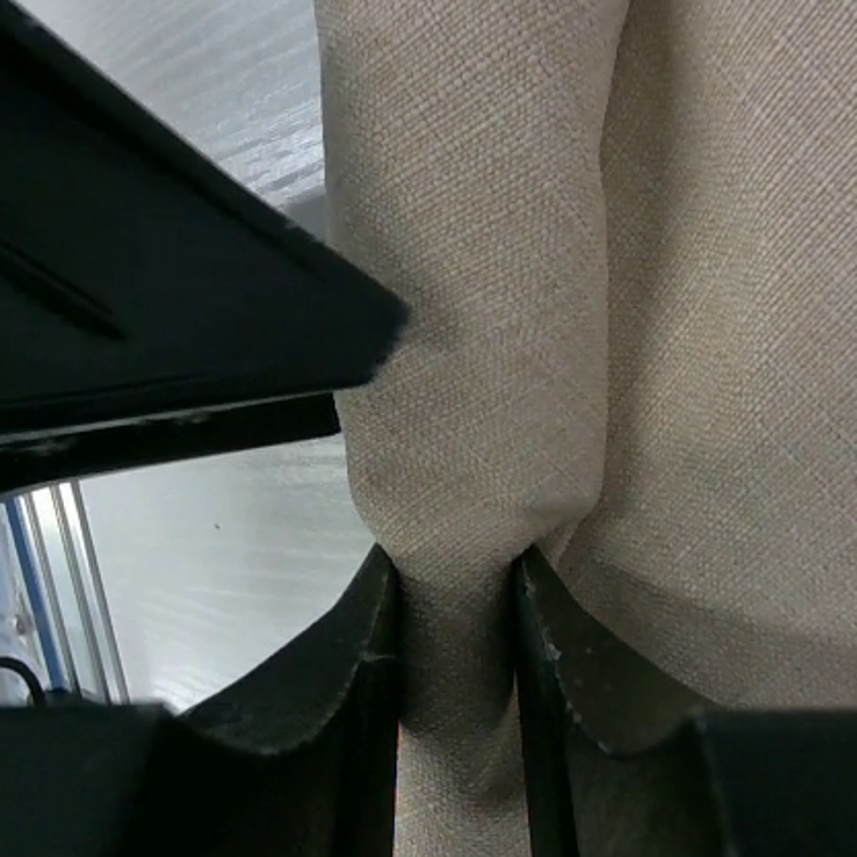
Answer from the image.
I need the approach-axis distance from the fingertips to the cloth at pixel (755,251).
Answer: approximately 0.6 in
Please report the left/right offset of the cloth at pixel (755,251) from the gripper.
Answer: right by 1.7 in
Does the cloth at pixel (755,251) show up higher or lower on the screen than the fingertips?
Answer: higher
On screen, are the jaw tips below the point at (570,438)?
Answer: yes
